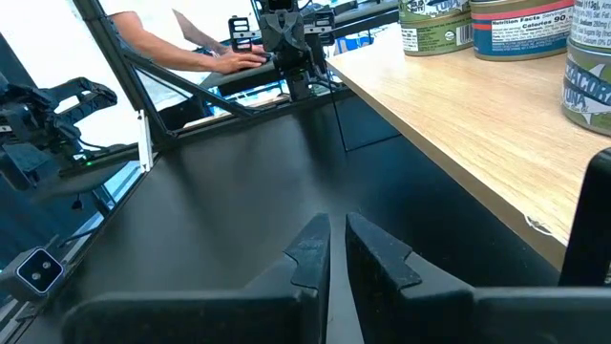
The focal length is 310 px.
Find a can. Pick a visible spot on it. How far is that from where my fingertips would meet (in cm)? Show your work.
Where the fingertips would meet: at (340, 225), depth ≈ 10.9 cm
Can: at (586, 85), depth ≈ 13.8 cm
Ahead = object depth − fingertip depth = 13.8 − 10.9 = 2.9 cm
Right of the fingertips ≈ 11.4 cm
Down from the fingertips ≈ -5.8 cm
Distance = √(ahead² + right² + down²) = √(2.9² + 11.4² + (-5.8)²) = 13.1 cm
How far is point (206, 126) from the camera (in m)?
0.81
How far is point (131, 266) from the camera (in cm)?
39.4
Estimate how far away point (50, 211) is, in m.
2.07
